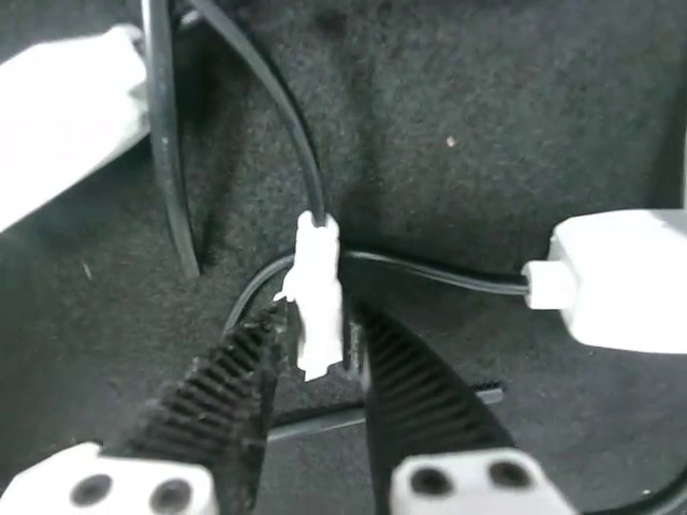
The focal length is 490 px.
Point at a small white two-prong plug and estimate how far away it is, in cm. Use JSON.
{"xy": [319, 290], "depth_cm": 11.5}
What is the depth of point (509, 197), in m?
0.115
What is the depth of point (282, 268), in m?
0.128
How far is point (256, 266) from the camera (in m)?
0.130
